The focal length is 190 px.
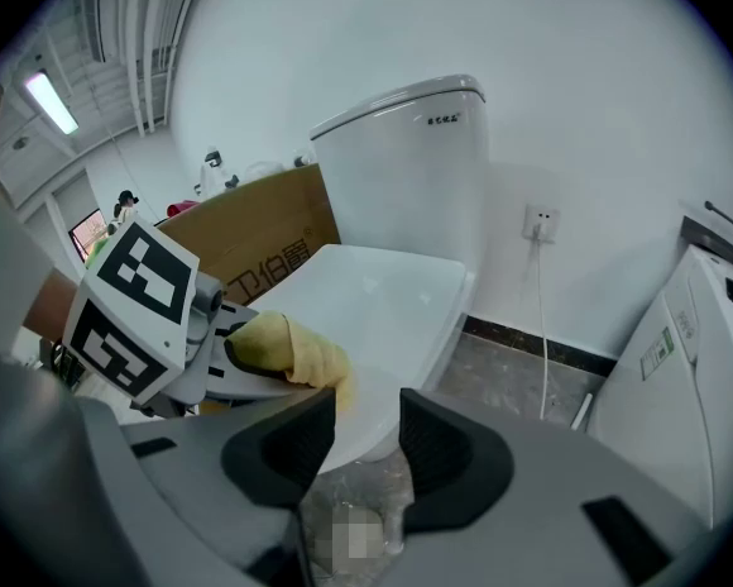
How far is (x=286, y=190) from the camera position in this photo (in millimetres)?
465

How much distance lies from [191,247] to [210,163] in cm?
163.0

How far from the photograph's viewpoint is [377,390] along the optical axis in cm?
19.4

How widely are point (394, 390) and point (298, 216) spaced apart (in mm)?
519

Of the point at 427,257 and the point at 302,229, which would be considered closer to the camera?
the point at 427,257

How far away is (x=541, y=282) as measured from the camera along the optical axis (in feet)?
1.387

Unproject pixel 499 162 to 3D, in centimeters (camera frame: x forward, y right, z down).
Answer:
(33.9, 31.0, -30.4)

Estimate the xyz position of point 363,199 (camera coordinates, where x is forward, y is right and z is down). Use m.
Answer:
(0.392, -0.007, -0.206)

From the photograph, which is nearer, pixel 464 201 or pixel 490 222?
pixel 464 201

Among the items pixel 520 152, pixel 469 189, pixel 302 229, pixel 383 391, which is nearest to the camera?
pixel 383 391

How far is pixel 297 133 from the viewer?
609 millimetres

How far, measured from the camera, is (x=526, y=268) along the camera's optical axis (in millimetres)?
433

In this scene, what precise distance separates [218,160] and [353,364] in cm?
194.6

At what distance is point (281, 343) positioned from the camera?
0.157m

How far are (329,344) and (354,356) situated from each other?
0.214 ft

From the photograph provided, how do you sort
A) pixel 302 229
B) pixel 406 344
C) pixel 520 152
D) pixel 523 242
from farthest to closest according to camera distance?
pixel 302 229, pixel 523 242, pixel 520 152, pixel 406 344

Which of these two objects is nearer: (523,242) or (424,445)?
(424,445)

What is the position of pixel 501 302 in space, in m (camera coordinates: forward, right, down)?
(0.538, 0.431, 0.031)

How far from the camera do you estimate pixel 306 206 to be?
52.9cm

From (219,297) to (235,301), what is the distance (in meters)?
0.382

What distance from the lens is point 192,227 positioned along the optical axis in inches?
12.47

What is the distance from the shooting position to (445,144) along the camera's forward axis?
0.234m

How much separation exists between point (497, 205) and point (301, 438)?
56.2cm
